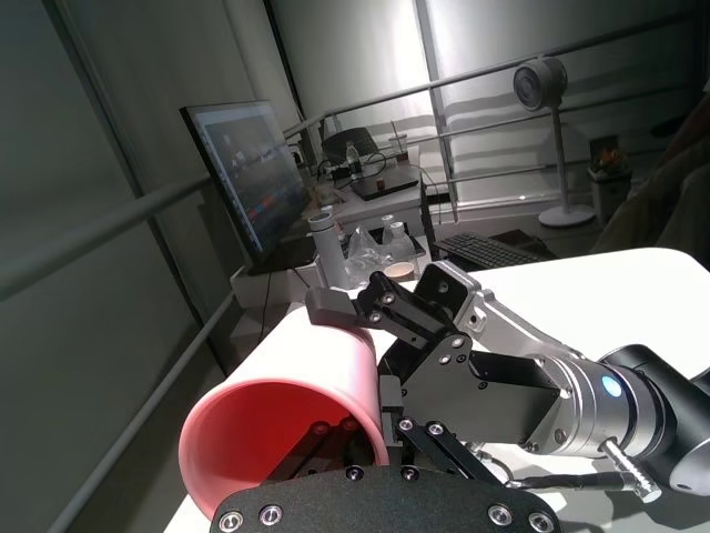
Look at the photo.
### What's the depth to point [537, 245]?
I'd estimate 4.0 feet.

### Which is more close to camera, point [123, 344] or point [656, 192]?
Point [123, 344] is in front.

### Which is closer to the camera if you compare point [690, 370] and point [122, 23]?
Should be point [690, 370].

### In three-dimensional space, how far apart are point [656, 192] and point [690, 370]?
Looks like 4.8 feet.

